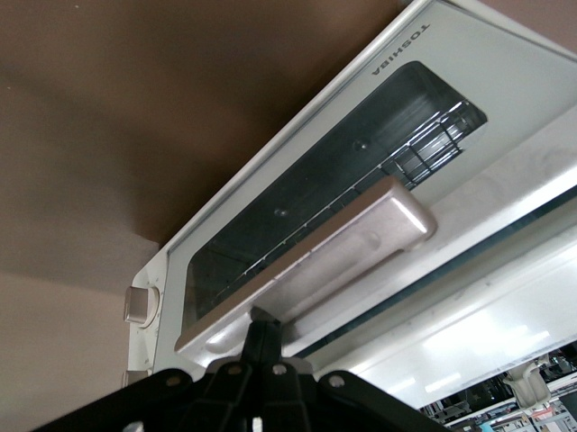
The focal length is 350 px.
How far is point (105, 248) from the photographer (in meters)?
0.35

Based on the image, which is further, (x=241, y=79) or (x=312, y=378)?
(x=241, y=79)

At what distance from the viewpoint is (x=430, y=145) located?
19.7cm

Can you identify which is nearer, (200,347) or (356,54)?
(200,347)

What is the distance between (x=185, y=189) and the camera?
321 millimetres

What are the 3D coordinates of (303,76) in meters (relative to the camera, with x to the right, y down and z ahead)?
(0.008, -0.108, 0.268)

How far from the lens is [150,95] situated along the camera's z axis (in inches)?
9.71

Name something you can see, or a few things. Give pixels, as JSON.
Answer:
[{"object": "oven door", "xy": [297, 207]}]

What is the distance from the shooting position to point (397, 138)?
0.21 meters

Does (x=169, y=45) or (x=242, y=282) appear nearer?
(x=169, y=45)

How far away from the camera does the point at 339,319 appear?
0.15 m

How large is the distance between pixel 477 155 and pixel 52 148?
0.28 meters

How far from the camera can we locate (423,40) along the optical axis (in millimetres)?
211

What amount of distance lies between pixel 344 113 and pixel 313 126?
2.7 cm

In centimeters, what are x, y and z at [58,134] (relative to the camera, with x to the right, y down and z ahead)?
(-17.0, -6.0, 24.9)

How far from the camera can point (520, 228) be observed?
5.37 inches

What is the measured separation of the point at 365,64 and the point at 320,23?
0.04 m

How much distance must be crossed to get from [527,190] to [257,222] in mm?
184
